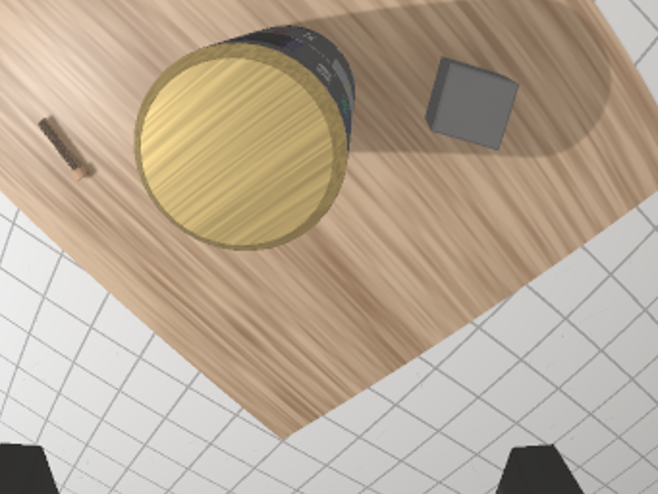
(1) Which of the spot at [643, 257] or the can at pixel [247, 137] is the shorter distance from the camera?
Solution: can at pixel [247, 137]
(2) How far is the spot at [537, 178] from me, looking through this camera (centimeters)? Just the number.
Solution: 27.8
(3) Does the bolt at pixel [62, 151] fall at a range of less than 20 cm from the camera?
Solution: no
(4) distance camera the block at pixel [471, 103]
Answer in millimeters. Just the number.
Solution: 234
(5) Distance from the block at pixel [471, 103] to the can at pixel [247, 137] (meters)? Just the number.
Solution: 0.120
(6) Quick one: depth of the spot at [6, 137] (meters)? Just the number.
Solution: 0.286
